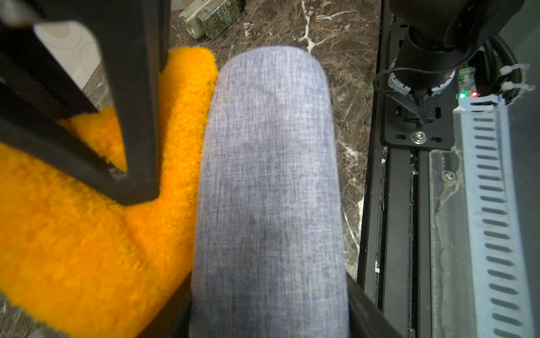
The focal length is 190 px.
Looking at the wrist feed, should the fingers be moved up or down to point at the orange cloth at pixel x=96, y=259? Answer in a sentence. In the camera picture, the vertical way to aim at the orange cloth at pixel x=96, y=259 is up.
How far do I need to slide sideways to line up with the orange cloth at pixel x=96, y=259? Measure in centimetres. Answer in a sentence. The arm's lateral step to align the jaws with the orange cloth at pixel x=96, y=259 is 6.1 centimetres to the left.
